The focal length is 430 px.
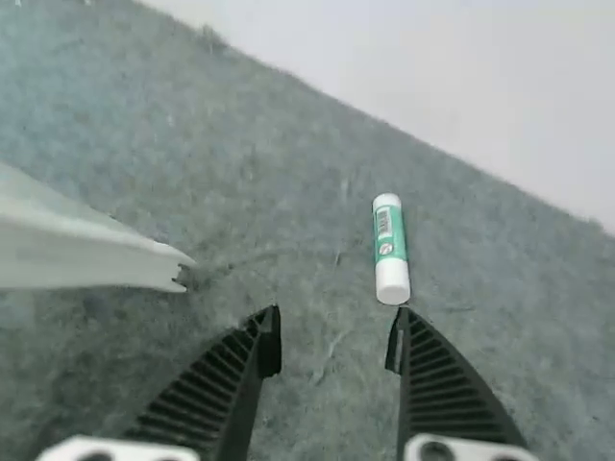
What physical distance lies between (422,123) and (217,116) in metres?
0.212

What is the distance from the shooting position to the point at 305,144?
40.3 centimetres

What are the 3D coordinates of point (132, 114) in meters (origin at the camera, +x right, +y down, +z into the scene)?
(-0.163, -0.103, 0.385)

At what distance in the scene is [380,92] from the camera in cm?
45.8

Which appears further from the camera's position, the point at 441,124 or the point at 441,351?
the point at 441,124

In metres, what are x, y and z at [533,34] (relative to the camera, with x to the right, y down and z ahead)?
(0.180, -0.163, 0.358)

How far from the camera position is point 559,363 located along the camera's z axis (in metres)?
0.301

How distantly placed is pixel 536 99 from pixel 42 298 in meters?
0.418

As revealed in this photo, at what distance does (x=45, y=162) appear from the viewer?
13.02 inches

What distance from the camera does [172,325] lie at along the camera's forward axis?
0.863ft

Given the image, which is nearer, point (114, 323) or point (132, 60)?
point (114, 323)

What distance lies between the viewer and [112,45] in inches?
17.99

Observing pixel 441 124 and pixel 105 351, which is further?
pixel 441 124

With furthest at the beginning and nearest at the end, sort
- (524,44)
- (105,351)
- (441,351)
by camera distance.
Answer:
(524,44) > (105,351) > (441,351)

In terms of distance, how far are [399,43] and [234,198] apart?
0.222 meters

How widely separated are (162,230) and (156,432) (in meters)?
0.244

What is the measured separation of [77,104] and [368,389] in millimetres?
340

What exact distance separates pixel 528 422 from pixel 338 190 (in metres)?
0.215

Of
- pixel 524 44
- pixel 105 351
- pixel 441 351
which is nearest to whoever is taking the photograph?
pixel 441 351

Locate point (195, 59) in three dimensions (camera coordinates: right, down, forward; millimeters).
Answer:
(-129, -184, 464)

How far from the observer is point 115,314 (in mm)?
260

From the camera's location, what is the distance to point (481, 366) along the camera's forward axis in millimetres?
289

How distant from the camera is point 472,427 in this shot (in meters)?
0.082
